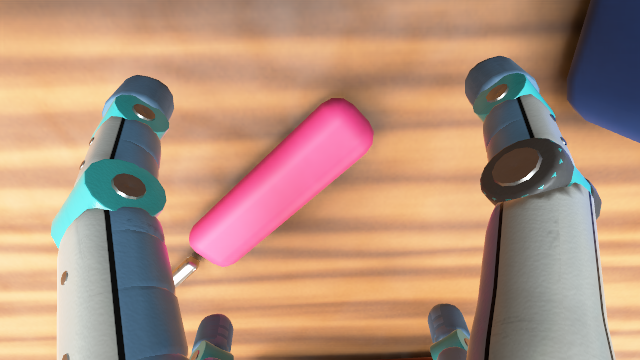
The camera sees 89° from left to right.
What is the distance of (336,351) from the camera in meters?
0.233

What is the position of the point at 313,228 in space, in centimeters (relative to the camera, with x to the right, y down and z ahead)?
(-0.4, 2.7, 18.1)

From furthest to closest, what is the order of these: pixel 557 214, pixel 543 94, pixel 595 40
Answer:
pixel 543 94
pixel 595 40
pixel 557 214

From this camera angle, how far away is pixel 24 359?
0.230 m

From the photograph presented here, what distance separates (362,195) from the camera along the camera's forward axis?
6.76 inches

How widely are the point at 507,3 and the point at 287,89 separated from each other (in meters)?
0.096

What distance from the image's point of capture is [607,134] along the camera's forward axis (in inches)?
6.24

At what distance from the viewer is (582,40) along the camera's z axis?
12.6 centimetres

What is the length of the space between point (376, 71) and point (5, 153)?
0.180 meters

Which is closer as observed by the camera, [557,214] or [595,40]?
[557,214]

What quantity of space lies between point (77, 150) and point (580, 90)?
222mm

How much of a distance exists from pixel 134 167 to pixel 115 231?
17 millimetres

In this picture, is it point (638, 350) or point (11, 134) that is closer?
point (11, 134)

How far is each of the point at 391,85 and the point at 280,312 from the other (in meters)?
0.157

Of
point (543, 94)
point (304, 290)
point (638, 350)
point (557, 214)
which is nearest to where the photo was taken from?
point (557, 214)

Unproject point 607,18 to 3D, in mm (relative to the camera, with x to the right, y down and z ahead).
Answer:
(100, -56, 113)

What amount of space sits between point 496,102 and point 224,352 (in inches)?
5.17

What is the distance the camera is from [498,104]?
0.254 feet

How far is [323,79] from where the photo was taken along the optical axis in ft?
0.470

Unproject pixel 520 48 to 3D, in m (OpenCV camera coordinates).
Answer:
(0.086, -0.056, 0.139)

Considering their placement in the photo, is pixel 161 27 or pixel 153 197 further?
pixel 161 27

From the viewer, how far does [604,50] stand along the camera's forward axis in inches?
4.54

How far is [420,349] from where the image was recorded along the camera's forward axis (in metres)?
0.234
